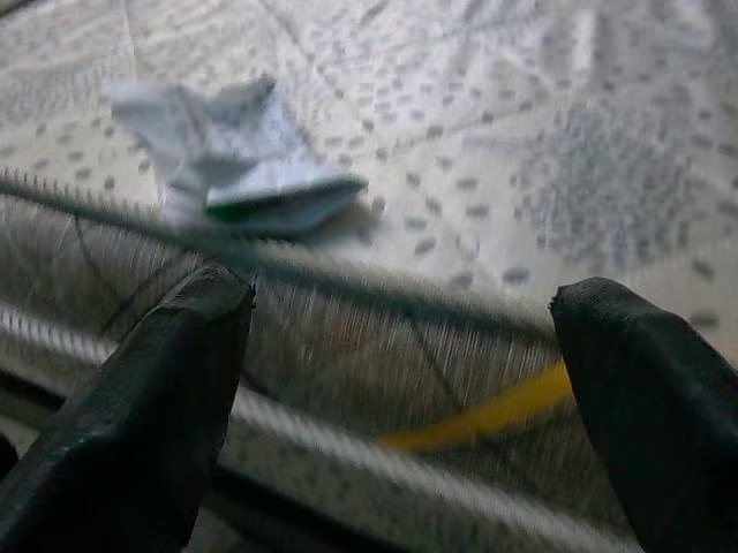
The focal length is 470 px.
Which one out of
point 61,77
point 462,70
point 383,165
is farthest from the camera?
point 61,77

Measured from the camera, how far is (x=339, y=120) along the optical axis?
9.11 inches

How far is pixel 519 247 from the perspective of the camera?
16.1 cm

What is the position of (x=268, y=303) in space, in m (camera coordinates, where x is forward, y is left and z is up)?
(0.168, 0.036, -0.011)

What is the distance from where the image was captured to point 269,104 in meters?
0.211

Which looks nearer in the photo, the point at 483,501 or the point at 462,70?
the point at 483,501

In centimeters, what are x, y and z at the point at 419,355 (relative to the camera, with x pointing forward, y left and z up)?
(15.3, -1.6, -2.7)

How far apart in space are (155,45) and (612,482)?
36.5 cm

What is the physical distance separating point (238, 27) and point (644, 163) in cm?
28.6

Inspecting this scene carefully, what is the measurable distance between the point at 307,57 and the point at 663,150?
20.4cm

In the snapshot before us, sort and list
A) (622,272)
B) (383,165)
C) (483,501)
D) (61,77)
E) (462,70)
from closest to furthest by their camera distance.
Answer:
(622,272)
(483,501)
(383,165)
(462,70)
(61,77)

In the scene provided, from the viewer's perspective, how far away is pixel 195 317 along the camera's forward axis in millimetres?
72

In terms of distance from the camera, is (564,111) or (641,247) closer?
(641,247)

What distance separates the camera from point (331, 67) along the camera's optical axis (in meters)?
0.276

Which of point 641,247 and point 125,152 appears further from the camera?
point 125,152

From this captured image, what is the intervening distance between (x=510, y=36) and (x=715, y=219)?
0.181 m

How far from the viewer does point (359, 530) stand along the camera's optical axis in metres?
0.277

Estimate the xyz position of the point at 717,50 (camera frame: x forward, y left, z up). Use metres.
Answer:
(0.253, -0.188, 0.120)

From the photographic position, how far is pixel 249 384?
18.8 centimetres

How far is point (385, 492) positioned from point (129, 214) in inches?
6.25

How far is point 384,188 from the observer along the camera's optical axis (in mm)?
190

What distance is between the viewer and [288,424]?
0.195 metres

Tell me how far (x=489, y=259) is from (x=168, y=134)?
127 millimetres
